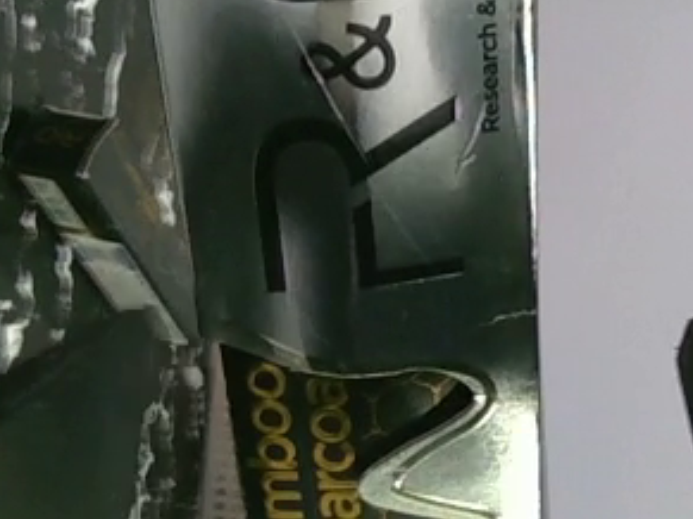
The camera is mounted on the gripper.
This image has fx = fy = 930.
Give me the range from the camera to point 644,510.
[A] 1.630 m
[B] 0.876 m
B
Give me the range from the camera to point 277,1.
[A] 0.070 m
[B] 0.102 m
B
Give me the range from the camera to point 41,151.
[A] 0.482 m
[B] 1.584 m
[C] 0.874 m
A
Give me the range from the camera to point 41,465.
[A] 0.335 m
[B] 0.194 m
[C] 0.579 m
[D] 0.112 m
D
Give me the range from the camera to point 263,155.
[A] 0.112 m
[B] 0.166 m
A
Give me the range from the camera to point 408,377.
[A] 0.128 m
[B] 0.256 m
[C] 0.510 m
A
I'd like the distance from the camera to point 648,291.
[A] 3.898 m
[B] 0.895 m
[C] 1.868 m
B
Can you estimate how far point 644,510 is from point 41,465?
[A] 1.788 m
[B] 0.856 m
B
